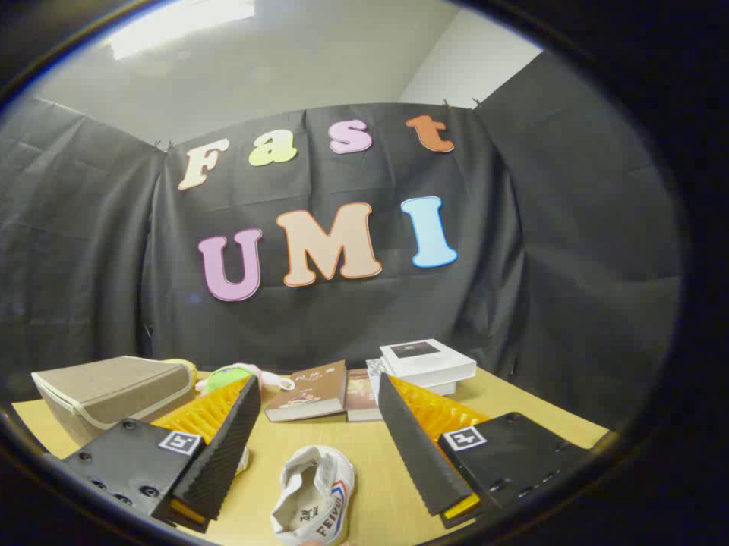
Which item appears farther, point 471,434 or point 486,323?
point 486,323

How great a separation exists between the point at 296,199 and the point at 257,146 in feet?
1.539

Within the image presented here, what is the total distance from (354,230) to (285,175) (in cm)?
44.4

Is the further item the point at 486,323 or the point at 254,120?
the point at 254,120

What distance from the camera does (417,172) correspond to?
39.95 inches

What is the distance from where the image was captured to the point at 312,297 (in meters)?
0.941

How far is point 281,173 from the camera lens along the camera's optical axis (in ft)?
3.347

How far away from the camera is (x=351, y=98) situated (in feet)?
3.749

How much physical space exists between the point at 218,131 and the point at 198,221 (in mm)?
715

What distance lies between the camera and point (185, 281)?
916 mm

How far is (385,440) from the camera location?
345 mm

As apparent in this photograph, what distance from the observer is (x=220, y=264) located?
95.0 centimetres

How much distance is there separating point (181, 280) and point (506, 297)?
1404mm

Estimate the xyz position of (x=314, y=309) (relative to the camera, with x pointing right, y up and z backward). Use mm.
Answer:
(-192, -160, -936)

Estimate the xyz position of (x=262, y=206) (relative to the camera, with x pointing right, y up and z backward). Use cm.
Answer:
(-43.6, 34.0, -99.0)

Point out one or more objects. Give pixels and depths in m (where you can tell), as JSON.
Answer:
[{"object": "white wall", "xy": [288, 68]}, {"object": "light wood table", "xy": [516, 395], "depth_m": 0.405}, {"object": "bright ceiling light", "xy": [177, 27]}]

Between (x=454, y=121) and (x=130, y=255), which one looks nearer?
(x=130, y=255)

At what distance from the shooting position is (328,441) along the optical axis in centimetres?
34.7
